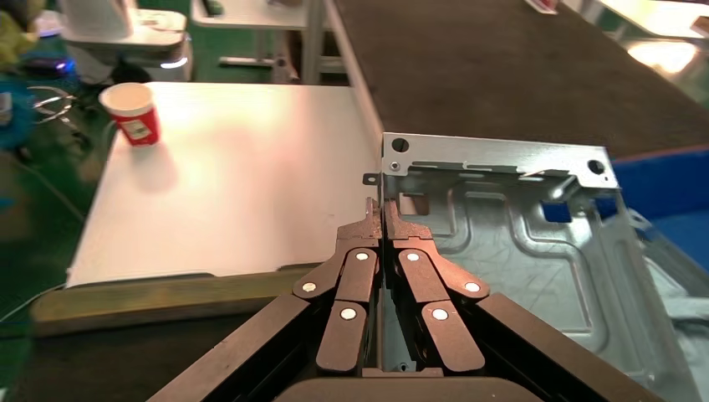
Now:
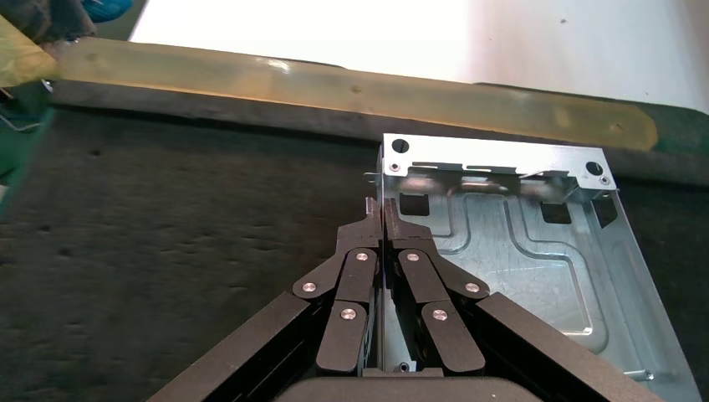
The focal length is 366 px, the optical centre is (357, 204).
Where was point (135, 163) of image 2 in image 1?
[102, 353]
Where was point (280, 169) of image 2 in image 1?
[186, 337]
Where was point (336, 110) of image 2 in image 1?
[211, 299]
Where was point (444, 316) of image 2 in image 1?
on the gripper
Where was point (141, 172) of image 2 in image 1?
[107, 357]
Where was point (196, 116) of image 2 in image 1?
[135, 319]
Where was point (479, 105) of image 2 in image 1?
[284, 279]
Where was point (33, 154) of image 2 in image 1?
[33, 364]
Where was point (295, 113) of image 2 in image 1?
[190, 306]
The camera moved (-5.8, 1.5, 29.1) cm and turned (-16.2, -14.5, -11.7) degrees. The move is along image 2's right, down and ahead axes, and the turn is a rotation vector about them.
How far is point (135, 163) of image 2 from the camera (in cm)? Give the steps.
Same point in image 1: (102, 353)
Lens distortion: small
Without the rotation = (102, 353) rotated by (16.2, 14.5, 11.7) degrees = (219, 195)
Parallax in x = 219 - 135 = 84 px
Pixels from centre = 219 - 357 = -138 px
Depth = (focal length * move right - pixels from centre * move ahead) / parallax = (366 * (-5.8) - (-138) * 29.1) / 84 = (-2122.8 - (-4015.8)) / 84 = 1893 / 84 = 22.5 cm
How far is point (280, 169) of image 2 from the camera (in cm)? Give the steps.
Same point in image 1: (186, 337)
Lens distortion: small
Without the rotation = (186, 337) rotated by (16.2, 14.5, 11.7) degrees = (284, 199)
Parallax in y = 199 - 169 = 30 px
Pixels from centre = 199 - 204 = -5 px
Depth = (focal length * move down - pixels from centre * move ahead) / parallax = (366 * 1.5 - (-5) * 29.1) / 30 = (549 - (-145.5)) / 30 = 694.5 / 30 = 23.1 cm
